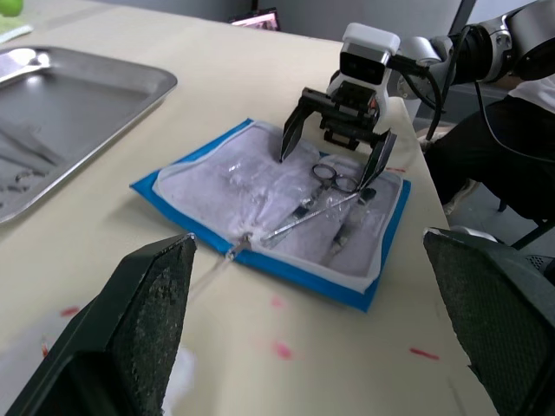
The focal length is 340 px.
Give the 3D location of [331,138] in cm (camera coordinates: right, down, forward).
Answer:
(5.6, -7.3, 36.2)

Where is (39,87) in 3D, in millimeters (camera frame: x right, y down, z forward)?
(-278, -139, 392)

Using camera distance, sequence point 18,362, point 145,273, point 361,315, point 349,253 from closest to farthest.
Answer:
point 145,273
point 18,362
point 361,315
point 349,253

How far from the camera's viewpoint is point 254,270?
21.6cm

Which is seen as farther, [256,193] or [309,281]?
[256,193]

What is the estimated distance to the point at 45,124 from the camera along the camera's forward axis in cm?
32.6

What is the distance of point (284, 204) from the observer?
0.26 meters

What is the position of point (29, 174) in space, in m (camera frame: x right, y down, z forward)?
(-0.195, -0.026, 0.263)

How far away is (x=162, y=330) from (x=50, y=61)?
0.48 m

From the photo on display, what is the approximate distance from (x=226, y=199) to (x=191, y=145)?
0.10 meters

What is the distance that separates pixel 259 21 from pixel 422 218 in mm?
1098

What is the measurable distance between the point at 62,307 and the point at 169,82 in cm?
29.6

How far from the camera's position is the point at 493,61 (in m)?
0.36

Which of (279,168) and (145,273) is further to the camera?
(279,168)

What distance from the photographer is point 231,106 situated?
1.306ft

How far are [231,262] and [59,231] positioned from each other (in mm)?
116

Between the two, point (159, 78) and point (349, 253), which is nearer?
point (349, 253)

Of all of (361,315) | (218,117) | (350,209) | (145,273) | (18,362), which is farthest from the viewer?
(218,117)

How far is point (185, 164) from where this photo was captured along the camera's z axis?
0.897ft

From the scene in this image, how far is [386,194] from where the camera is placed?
29.8 cm

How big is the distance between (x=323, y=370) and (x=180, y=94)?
1.162ft

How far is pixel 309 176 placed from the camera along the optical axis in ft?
0.98

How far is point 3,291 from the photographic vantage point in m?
0.19
